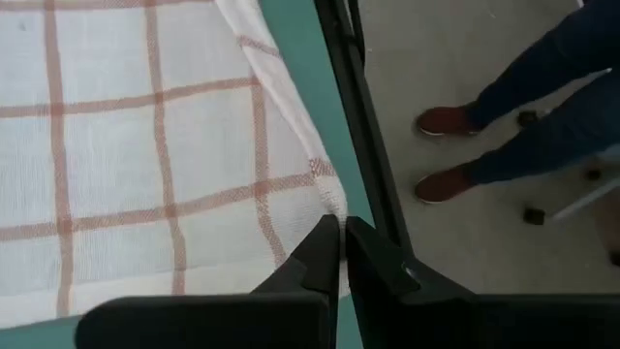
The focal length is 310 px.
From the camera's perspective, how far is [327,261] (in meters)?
0.072

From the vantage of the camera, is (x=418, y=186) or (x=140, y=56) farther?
(x=418, y=186)

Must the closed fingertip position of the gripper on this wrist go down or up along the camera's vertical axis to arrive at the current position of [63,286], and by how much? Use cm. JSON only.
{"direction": "down", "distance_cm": 3.5}

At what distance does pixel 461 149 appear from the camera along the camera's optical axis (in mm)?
1151

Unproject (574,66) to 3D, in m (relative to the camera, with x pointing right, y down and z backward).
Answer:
(0.634, -0.269, -0.750)

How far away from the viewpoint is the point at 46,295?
0.495 feet

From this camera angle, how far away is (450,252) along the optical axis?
1059 millimetres

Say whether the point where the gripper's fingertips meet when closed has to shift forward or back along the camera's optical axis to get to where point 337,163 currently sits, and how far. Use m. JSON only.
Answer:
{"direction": "forward", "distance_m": 0.082}

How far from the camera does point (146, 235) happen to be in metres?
0.165

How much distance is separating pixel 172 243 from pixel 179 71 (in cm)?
10.1

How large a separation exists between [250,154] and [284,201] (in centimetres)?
3.3

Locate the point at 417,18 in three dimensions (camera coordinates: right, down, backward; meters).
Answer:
(0.416, -0.634, -1.243)

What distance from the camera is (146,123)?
17.8cm

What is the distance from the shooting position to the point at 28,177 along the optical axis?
0.162 meters

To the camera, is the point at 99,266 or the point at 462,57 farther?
the point at 462,57

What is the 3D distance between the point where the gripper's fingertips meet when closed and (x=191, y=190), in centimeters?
10.1

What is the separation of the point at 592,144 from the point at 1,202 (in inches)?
35.84

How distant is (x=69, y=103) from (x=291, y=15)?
0.469 ft

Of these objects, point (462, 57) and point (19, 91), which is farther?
point (462, 57)

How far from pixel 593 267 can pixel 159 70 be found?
153.2 cm

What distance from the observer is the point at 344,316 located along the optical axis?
0.175 metres

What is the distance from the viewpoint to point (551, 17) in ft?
4.536

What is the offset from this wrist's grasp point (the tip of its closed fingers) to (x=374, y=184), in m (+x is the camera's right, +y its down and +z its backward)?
(0.028, -0.015, -0.083)

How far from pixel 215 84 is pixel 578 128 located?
2.581ft

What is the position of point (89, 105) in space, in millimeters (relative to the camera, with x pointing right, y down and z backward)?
(-126, -41, -175)
